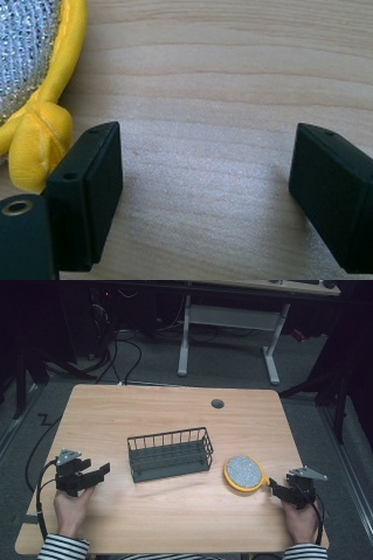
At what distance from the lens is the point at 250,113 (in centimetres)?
12.5

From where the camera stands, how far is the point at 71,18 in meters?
0.113

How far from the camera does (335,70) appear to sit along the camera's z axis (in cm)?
13.5

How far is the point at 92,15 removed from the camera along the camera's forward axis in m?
0.149

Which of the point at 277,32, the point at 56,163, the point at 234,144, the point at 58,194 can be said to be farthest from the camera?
the point at 277,32

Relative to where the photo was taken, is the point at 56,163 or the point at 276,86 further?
the point at 276,86

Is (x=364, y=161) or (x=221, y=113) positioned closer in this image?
(x=364, y=161)

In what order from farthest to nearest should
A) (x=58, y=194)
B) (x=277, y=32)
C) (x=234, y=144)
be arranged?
(x=277, y=32)
(x=234, y=144)
(x=58, y=194)

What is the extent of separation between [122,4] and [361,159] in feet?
0.412

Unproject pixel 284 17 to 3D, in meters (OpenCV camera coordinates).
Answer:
(0.046, -0.057, 0.150)

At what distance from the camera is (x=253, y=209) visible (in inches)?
4.25

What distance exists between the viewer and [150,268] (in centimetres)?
9.9

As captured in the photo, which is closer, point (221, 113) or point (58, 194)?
point (58, 194)

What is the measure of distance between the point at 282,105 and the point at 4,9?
106mm

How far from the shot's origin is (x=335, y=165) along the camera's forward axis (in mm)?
75

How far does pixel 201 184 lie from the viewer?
4.40 inches

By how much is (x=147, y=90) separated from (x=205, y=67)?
0.087 ft

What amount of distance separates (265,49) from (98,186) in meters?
0.100

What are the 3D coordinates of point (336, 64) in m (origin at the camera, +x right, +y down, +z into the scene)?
(0.064, -0.032, 0.137)

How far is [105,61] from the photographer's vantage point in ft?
0.445

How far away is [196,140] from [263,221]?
0.120 feet

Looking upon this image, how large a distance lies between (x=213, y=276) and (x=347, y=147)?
0.176 ft

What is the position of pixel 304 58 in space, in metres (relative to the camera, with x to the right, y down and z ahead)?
(0.050, -0.035, 0.138)
